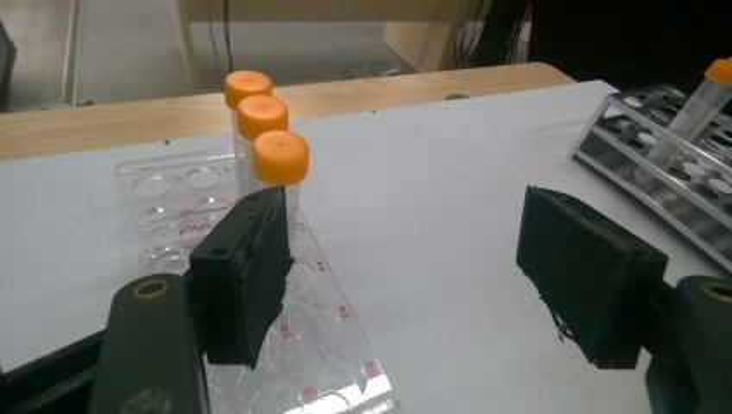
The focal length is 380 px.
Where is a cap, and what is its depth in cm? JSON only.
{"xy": [280, 154], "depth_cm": 13.6}
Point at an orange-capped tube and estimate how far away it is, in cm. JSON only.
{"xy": [259, 107], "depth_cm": 15.4}
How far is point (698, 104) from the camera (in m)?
0.294
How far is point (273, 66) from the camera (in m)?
1.857
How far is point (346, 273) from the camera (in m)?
0.250
